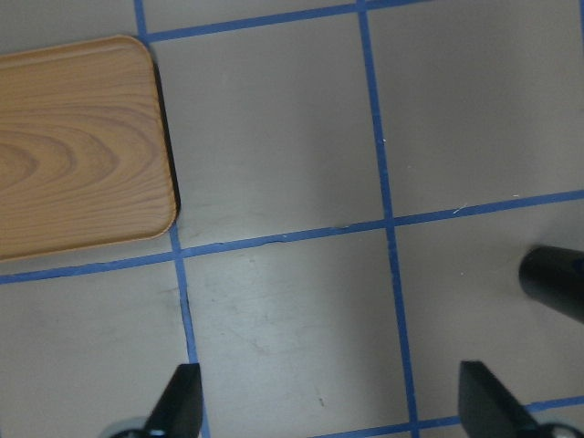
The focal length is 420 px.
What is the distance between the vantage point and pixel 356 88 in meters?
0.468

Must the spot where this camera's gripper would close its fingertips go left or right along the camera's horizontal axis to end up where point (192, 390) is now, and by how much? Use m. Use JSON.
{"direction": "left", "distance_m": 0.045}

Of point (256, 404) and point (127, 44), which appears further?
point (256, 404)

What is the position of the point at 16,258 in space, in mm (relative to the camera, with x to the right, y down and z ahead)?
(-307, 45, 463)

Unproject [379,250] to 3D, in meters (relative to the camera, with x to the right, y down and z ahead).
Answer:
(0.094, 0.037, 0.479)

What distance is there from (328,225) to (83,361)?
0.322 meters

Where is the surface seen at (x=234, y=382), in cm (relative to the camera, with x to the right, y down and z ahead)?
(-7.2, 19.0, 48.7)

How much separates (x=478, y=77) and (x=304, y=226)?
0.255 m

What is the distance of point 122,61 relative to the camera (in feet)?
1.514

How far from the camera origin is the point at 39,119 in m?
0.465

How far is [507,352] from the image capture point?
48.8 centimetres

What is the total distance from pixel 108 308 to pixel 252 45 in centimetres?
33.8

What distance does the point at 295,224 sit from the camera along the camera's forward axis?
0.477 m

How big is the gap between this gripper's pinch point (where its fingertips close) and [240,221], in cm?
32.9

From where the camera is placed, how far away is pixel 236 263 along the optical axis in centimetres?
47.9

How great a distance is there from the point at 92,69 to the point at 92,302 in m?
0.260

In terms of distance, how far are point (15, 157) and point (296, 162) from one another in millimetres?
312

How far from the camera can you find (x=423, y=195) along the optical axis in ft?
1.560

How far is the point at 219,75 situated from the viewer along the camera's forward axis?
1.529 ft

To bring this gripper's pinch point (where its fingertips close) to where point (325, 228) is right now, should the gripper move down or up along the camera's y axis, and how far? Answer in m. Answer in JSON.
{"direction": "up", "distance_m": 0.047}

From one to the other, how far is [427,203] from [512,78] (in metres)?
0.166

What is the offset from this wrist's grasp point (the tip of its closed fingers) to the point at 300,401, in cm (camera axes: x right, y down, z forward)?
(-0.6, 15.5, 32.9)

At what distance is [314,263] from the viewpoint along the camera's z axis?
0.479 m
